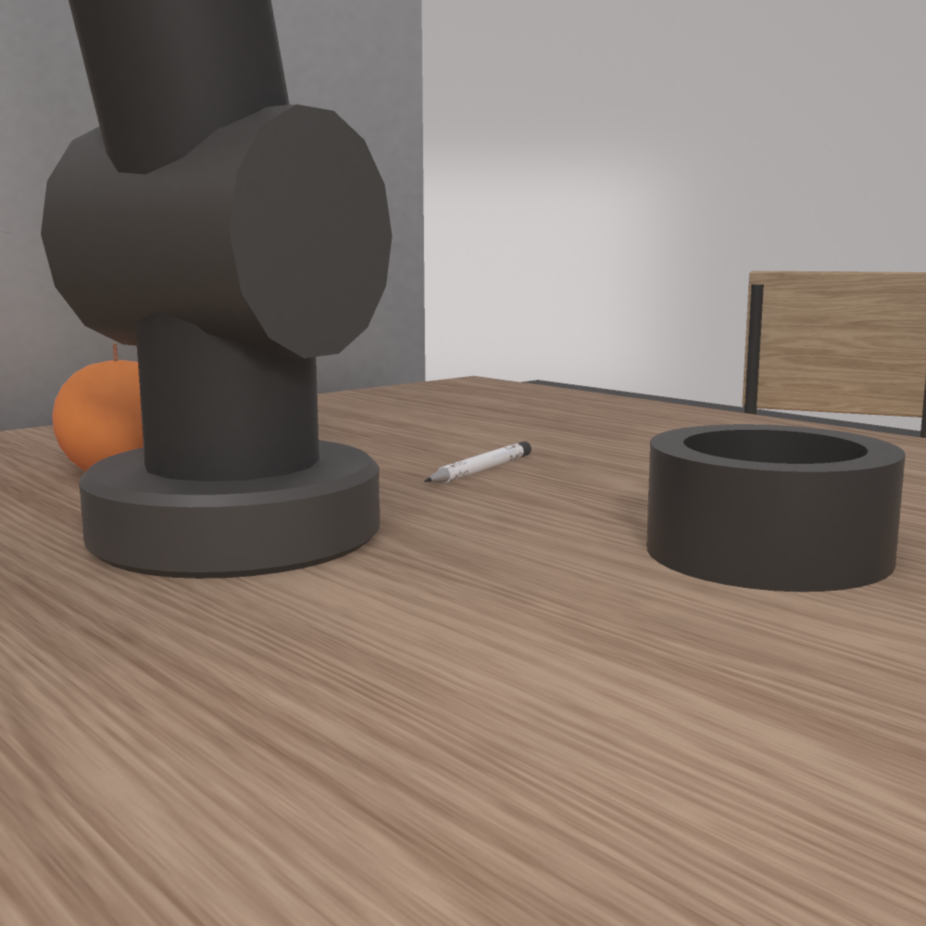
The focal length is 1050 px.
(1) how far away is the point at 603,859 from the camera in this shot
A) 3 centimetres B) 23 centimetres C) 12 centimetres D) 6 centimetres
Solution: B)
(2) What's the camera depth reading for the pen at 480,462?
A) 99 centimetres B) 61 centimetres
Solution: B)
(3) Check whether the distance from the camera to the point at 153,257 exceeds 20 centimetres.
A) Yes B) No
Solution: A)
(4) camera to the point at 193,472 distance pls
A) 44 centimetres B) 23 centimetres
Solution: A)
